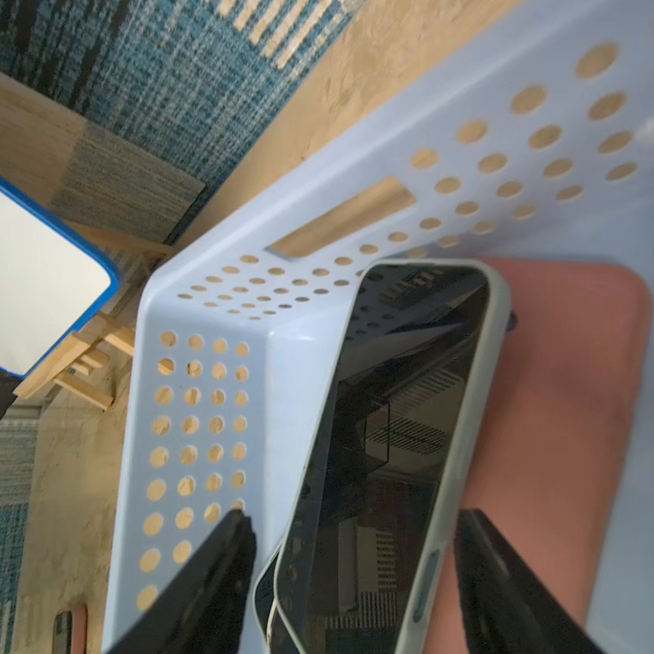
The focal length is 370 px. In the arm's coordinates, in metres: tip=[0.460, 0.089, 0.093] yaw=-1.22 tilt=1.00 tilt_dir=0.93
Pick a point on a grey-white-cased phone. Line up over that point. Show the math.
Grey-white-cased phone: at (402, 431)
Where the gripper would land: (435, 515)
Error right in the image ≈ -0.014 m
Error up in the image ≈ 0.026 m
Image right, in the arm's axes = (cos(yaw), sin(yaw)) = (cos(-1.22), sin(-1.22)) = (0.344, -0.939)
Image up, in the arm's axes = (-sin(yaw), cos(yaw)) = (0.939, 0.344)
Move = error right * image right + error up * image up = -0.014 * (0.344, -0.939) + 0.026 * (0.939, 0.344) = (0.020, 0.022) m
New position = tip + move = (0.460, 0.089) + (0.020, 0.022) = (0.480, 0.111) m
Distance to move = sqrt(0.020^2 + 0.022^2) = 0.030 m
Lined up to begin with (within 0.02 m)? 0.030 >= 0.02, so no
